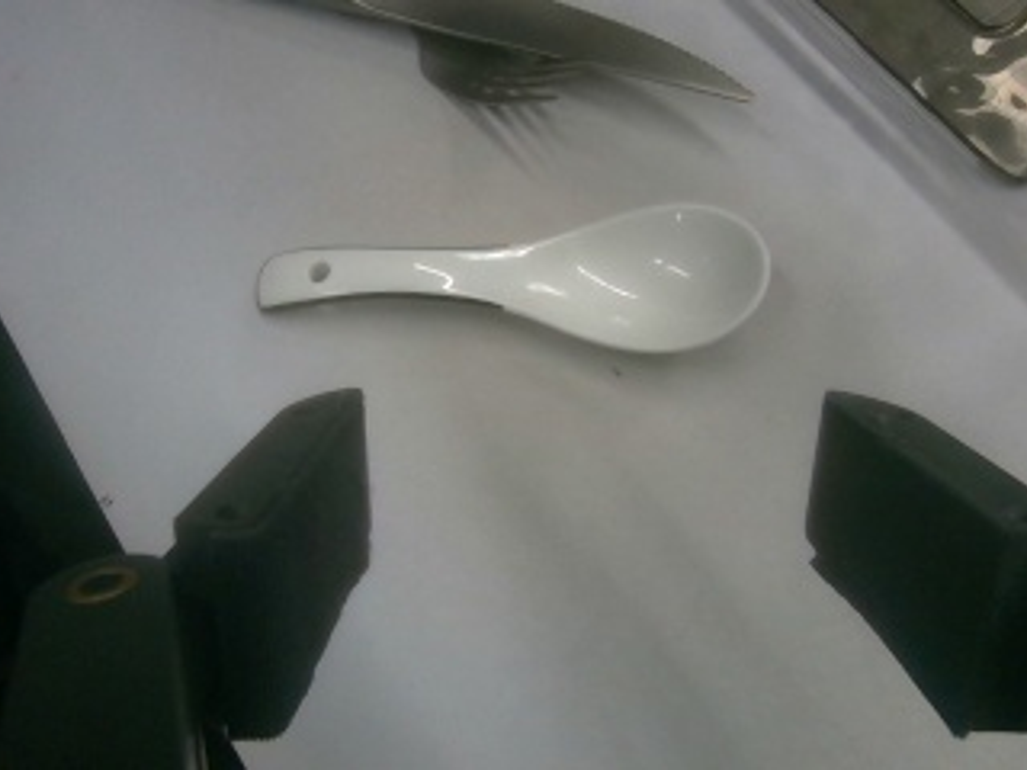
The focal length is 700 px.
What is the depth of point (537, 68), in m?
0.22
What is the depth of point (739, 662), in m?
0.17
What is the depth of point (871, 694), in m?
0.17
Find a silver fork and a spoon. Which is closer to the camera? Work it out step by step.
Silver fork: pixel (486, 72), depth ~ 21.8 cm
Spoon: pixel (646, 280), depth ~ 19.5 cm
Depths: 19.5 < 21.8
Closer: spoon
